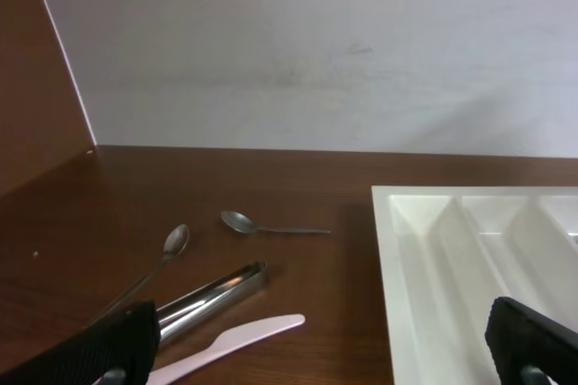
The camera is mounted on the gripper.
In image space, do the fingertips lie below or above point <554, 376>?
In the photo, the fingertips are above point <554, 376>.
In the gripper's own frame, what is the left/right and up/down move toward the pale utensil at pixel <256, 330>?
Shift it 5.8 cm left and 16.1 cm down.
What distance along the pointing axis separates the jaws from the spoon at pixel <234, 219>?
Still 29.5 cm.
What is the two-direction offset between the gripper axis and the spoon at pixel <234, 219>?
It's 11.0 cm left and 14.0 cm down in the gripper's frame.
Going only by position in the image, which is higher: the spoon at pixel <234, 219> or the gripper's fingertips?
The spoon at pixel <234, 219> is higher in the image.
